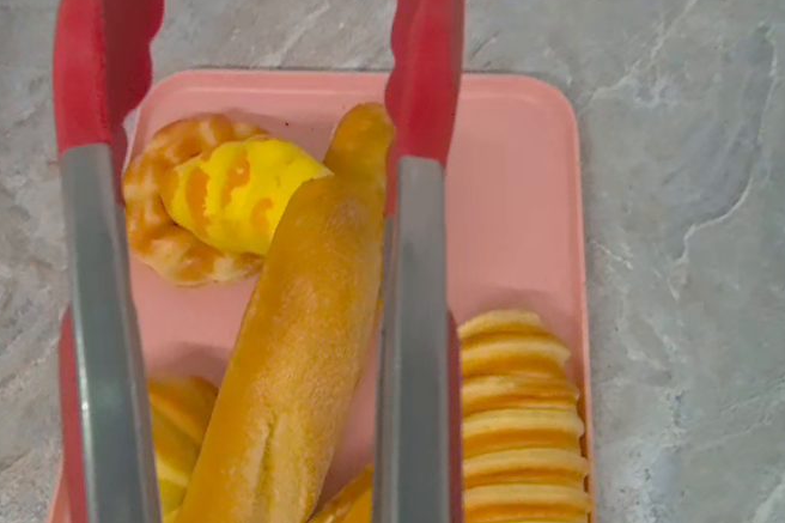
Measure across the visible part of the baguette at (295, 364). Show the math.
Real size ≈ 5.4 cm
Opposite edges: (235, 344), (355, 385)
Apparent size = √((355 − 235)² + (385 − 344)²) = 127 px
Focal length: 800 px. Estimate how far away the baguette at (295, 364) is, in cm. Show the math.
Distance = focal length × real size / apparent size = 800 × 5.4 / 127 = 34.0 cm
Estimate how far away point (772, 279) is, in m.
0.43
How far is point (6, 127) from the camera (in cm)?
53.7
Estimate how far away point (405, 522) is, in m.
0.08
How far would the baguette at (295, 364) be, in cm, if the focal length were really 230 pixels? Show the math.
Distance = focal length × real size / apparent size = 230 × 5.4 / 127 = 9.8 cm
